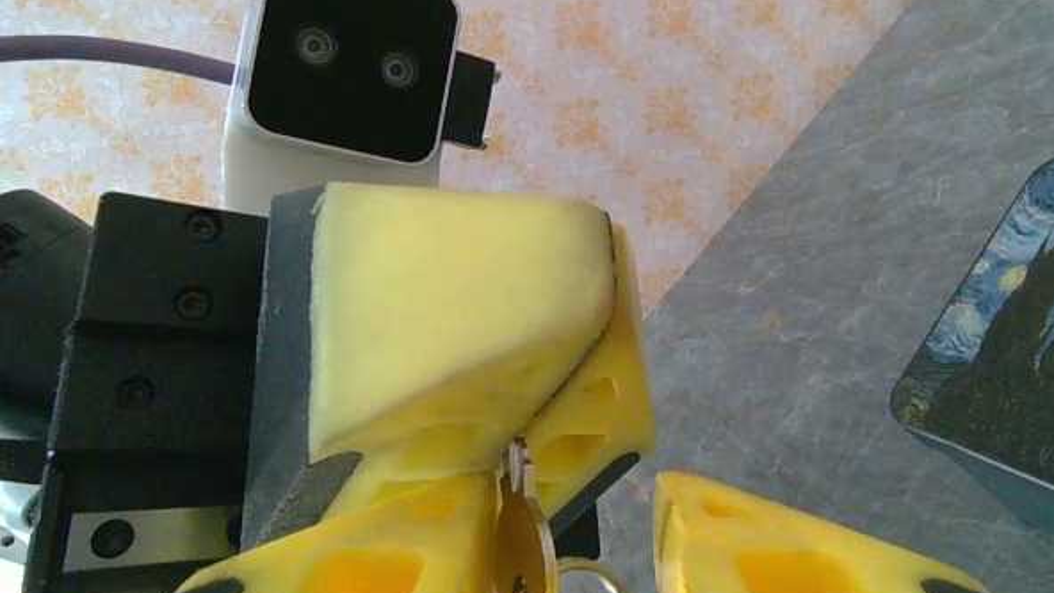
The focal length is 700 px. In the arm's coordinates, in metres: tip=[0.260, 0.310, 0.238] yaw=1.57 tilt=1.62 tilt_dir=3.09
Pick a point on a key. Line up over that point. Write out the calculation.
Key: pixel (520, 535)
Going straight down, the gripper lands at: (579, 505)
Gap right in the image ≈ -0.005 m
Gap up in the image ≈ -0.006 m
Image right, in the arm's axes = (cos(yaw), sin(yaw)) = (cos(1.57), sin(1.57)) = (0.001, 1.000)
Image up, in the arm's axes = (-sin(yaw), cos(yaw)) = (-1.000, 0.001)
Move = gap right · image right + gap up · image up = -0.005 · (0.001, 1.000) + (-0.006) · (-1.000, 0.001) = (0.006, -0.005) m
Target = tip + move = (0.260, 0.310) + (0.006, -0.005) = (0.266, 0.305) m
Length of the move = √(0.006² + (-0.005)²) = 0.008 m
Lined up before the move (within 0.02 m)? 0.008 < 0.02, so yes
